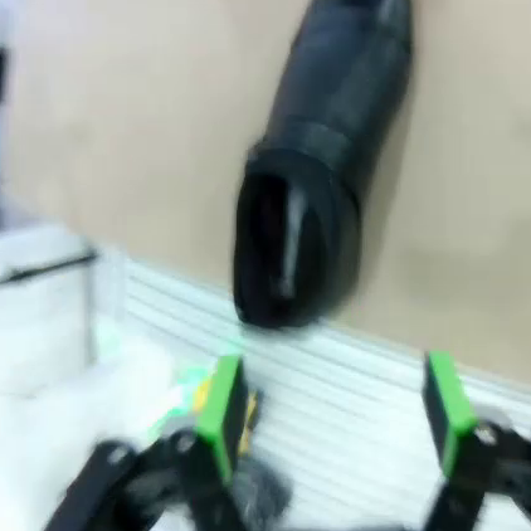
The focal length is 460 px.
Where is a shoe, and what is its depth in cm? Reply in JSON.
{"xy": [310, 169], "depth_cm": 24.5}
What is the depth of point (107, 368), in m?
0.566
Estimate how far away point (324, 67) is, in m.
0.263
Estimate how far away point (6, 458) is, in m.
0.379
